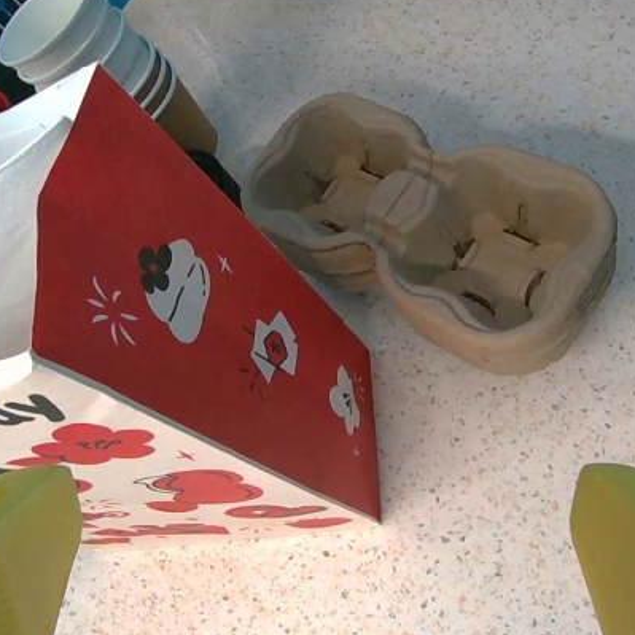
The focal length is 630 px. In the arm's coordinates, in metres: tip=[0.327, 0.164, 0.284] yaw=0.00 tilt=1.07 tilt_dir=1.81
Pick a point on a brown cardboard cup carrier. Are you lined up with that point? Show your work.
Brown cardboard cup carrier: at (440, 234)
Going straight down, the gripper lands at: (548, 602)
Error right in the image ≈ -0.014 m
Error up in the image ≈ 0.175 m
Image right, in the arm's axes = (cos(yaw), sin(yaw)) = (cos(0.00), sin(0.00)) = (1.000, 0.000)
Image up, in the arm's axes = (-sin(yaw), cos(yaw)) = (0.000, 1.000)
Move = error right × image right + error up × image up = -0.014 × (1.000, 0.000) + 0.175 × (0.000, 1.000) = (-0.014, 0.175) m
Target = tip + move = (0.327, 0.164) + (-0.014, 0.175) = (0.313, 0.339) m
Distance to move = √((-0.014)² + 0.175²) = 0.176 m
Lined up (within 0.02 m)? 0.176 ≥ 0.02, so no
